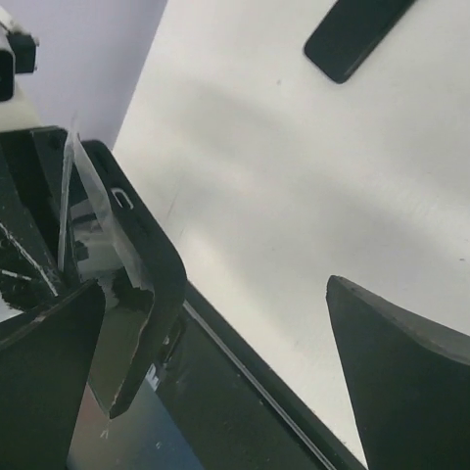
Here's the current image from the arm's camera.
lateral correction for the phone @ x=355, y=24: right
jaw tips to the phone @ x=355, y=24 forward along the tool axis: 312 millimeters
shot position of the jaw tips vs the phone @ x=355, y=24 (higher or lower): lower
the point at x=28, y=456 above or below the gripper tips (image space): below
